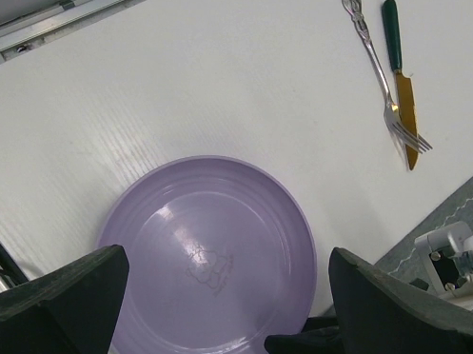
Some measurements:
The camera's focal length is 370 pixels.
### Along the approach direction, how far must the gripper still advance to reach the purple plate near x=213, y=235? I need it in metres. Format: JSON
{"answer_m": 0.12}

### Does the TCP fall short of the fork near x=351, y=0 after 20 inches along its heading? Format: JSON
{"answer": false}

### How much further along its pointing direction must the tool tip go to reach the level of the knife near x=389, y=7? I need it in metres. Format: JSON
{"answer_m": 0.37}

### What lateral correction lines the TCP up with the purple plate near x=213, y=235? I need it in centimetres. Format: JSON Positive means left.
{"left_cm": 2}

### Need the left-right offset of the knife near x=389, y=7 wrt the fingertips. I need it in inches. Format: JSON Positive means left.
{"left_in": -7}

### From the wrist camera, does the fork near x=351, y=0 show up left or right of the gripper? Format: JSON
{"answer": "right"}

